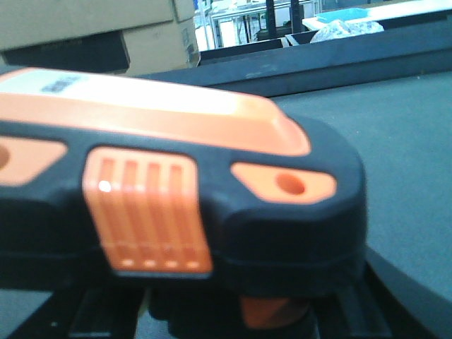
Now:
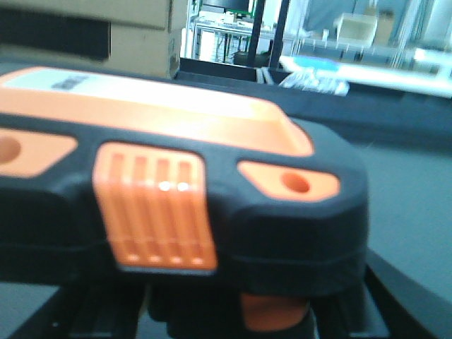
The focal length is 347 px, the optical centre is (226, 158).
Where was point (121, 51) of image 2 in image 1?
[138, 56]
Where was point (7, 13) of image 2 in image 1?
[28, 51]
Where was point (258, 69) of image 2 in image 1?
[282, 38]
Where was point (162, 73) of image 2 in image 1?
[184, 65]
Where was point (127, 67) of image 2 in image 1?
[148, 69]
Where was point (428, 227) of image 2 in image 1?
out of view
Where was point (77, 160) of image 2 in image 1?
moved
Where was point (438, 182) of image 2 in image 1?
out of view
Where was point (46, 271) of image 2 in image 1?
on the gripper
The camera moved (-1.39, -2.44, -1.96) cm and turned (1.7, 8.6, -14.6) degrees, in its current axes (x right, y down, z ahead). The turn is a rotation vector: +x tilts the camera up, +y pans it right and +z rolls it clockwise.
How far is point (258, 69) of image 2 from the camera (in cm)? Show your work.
Same point in image 1: (282, 38)
Lens distortion: small
Corrected for the turn = (282, 38) rotated by (-1.7, -8.6, 14.6) degrees = (256, 62)
Parallax in y = 62 − 69 = -7 px, too small to triangulate
Depth ≈ 144.2 cm
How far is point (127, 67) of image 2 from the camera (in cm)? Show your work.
Same point in image 1: (148, 69)
Lens distortion: small
Corrected for the turn = (148, 69) rotated by (-1.7, -8.6, 14.6) degrees = (117, 52)
Parallax in y = 52 − 67 = -15 px
Pixels from centre = 52 − 158 = -106 px
Depth = (focal length × move down − pixels from centre × move ahead) / parallax = (347 × (-2.44) − (-106) × (-1.96)) / (-15) = (-846.68 − 207.76) / (-15) = -1054.44 / (-15) = 70.3 cm
